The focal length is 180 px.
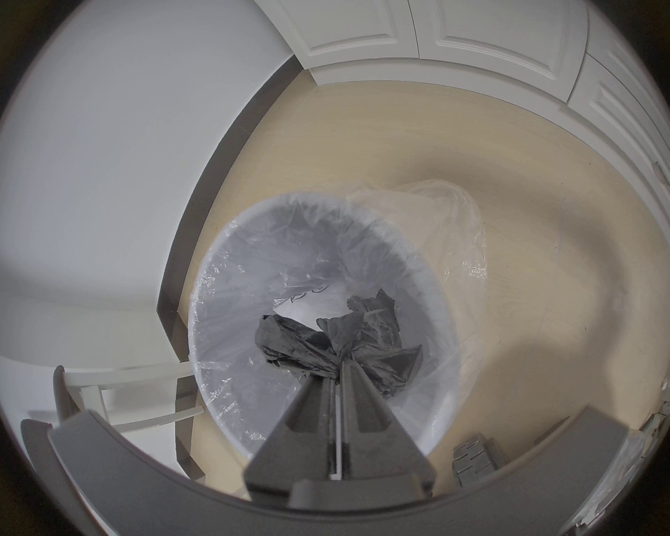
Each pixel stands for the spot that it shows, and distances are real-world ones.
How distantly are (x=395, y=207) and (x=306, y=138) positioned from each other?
0.364 metres

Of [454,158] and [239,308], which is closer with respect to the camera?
[239,308]

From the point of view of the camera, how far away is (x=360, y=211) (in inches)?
3.83

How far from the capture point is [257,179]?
514 millimetres

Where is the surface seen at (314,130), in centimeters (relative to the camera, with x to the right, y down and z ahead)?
(-6.3, -41.8, 46.1)

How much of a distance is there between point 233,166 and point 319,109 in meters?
0.388

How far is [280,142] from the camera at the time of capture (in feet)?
1.667

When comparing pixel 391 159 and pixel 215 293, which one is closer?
pixel 215 293

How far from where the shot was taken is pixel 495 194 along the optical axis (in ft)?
0.863

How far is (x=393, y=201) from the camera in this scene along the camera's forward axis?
340mm

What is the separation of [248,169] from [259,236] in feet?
1.854

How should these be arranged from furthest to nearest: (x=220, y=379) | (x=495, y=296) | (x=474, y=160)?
1. (x=474, y=160)
2. (x=495, y=296)
3. (x=220, y=379)

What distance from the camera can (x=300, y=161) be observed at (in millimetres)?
456

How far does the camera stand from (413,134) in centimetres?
34.4

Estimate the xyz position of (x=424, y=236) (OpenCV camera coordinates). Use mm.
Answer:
(161, -58, 304)

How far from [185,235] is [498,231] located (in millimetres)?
911

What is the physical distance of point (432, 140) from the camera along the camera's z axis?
0.324m

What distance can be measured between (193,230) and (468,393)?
0.923 m

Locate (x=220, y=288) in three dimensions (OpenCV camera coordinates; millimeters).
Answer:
(-119, 20, 167)

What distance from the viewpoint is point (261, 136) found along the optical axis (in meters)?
0.563

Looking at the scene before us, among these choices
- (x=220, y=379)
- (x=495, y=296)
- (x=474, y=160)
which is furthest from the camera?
(x=474, y=160)

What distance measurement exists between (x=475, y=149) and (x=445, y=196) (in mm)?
152

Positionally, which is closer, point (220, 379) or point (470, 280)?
point (220, 379)
